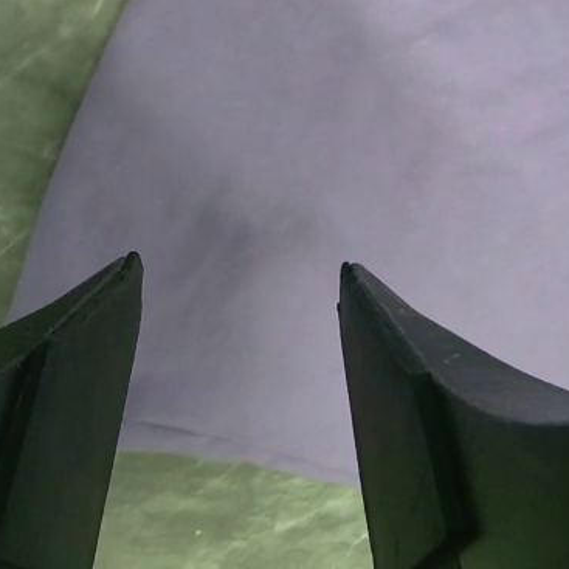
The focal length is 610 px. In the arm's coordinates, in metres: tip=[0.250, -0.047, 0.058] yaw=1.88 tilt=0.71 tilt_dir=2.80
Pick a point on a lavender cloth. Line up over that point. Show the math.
Lavender cloth: pixel (400, 53)
Spot straight below the gripper: (171, 209)
Offset right in the picture ≈ 0.082 m
Offset up in the picture ≈ 0.046 m
Picture right, in the arm's axes = (cos(yaw), sin(yaw)) = (cos(1.88), sin(1.88)) = (-0.304, 0.953)
Picture up, in the arm's axes = (-sin(yaw), cos(yaw)) = (-0.953, -0.304)
Move = offset right × picture right + offset up × picture up = 0.082 × (-0.304, 0.953) + 0.046 × (-0.953, -0.304) = (-0.069, 0.064) m
Goal = tip + move = (0.250, -0.047) + (-0.069, 0.064) = (0.181, 0.017) m
Distance to move = √((-0.069)² + 0.064²) = 0.094 m
Already lined up (within 0.02 m)? 0.094 ≥ 0.02, so no
